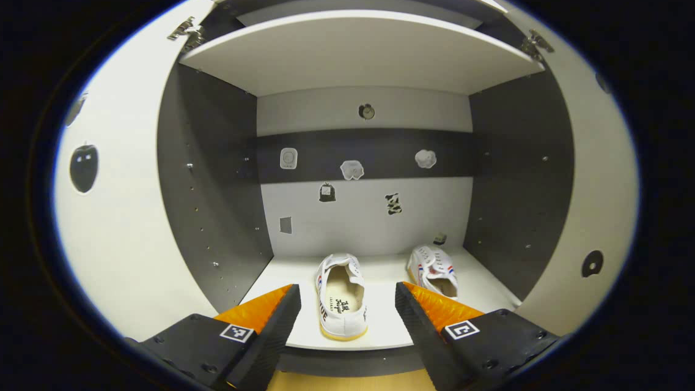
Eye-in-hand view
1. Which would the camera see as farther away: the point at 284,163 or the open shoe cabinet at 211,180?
point at 284,163
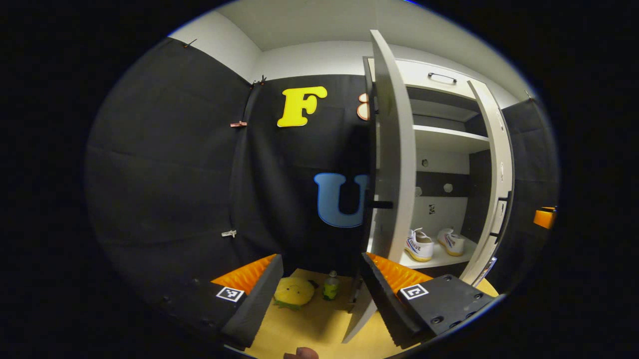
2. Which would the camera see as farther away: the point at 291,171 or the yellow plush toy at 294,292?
point at 291,171
